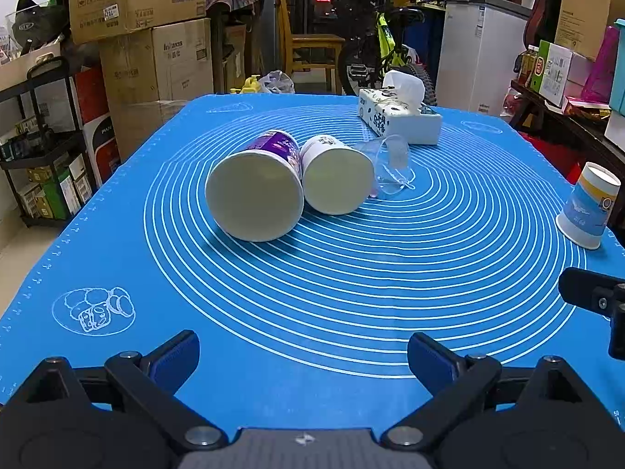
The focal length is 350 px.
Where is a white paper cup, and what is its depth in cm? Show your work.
Location: (254, 198)
Edge pixels: (236, 151), (287, 231)
Size in the image = sqrt((287 - 236)^2 + (231 - 151)^2) = 95 px
Real size ≈ 7.8 cm
Depth = focal length * real size / size in the image = 350 * 7.8 / 95 = 28.7 cm
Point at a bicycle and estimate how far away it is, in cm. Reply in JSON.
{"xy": [372, 30], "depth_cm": 136.5}
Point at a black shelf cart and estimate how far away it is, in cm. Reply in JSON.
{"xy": [55, 69], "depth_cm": 74.4}
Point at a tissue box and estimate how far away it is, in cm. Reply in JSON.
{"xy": [388, 115], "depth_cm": 44.1}
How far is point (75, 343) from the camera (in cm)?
20.5
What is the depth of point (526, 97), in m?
1.036
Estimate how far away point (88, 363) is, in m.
0.195
